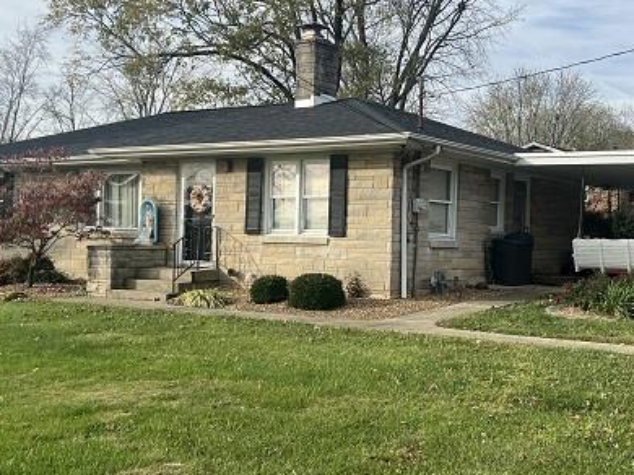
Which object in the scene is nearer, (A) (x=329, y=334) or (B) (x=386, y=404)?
(B) (x=386, y=404)

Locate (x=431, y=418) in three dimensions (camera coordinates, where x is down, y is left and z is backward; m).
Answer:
(1.36, -0.86, -6.11)

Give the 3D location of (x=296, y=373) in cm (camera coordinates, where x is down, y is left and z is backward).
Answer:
(130, 19, -784)

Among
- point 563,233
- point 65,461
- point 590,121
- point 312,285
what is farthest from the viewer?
point 590,121

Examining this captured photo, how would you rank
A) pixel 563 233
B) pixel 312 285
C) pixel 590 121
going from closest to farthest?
pixel 312 285 → pixel 563 233 → pixel 590 121

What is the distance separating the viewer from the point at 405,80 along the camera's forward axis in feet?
107

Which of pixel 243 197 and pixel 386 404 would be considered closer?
pixel 386 404

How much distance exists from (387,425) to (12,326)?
7.16 metres

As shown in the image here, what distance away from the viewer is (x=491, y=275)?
16904 mm

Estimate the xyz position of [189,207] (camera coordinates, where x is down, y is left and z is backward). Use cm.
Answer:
(-63, 265, -1707)

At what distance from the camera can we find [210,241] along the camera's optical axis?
54.7 ft

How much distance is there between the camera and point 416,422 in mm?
6007

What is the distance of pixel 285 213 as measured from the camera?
15.6 metres

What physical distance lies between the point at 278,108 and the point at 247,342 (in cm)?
1083

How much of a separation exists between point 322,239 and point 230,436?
30.8 feet

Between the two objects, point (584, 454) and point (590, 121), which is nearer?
point (584, 454)

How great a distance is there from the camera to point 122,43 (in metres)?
29.6

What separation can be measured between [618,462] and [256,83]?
89.5ft

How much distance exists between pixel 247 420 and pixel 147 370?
2389mm

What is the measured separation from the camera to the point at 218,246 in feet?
53.6

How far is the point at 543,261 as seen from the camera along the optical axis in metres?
19.7

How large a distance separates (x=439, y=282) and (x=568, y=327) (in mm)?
4581

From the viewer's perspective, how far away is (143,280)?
52.5ft
